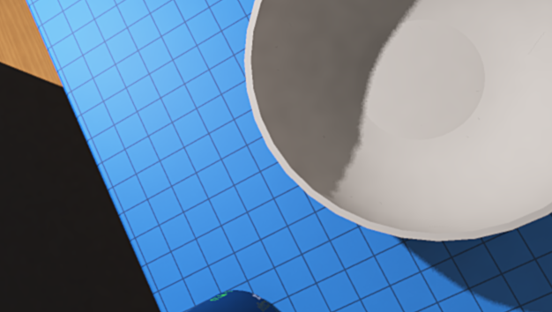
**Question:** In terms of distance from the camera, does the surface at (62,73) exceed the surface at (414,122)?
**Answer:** Yes

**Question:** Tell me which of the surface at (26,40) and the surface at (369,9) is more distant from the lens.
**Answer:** The surface at (26,40), I'd say.

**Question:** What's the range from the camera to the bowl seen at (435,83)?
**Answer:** The bowl seen at (435,83) sits about 0.273 m away.

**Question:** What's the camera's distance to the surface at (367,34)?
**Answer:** 0.281 m from the camera.

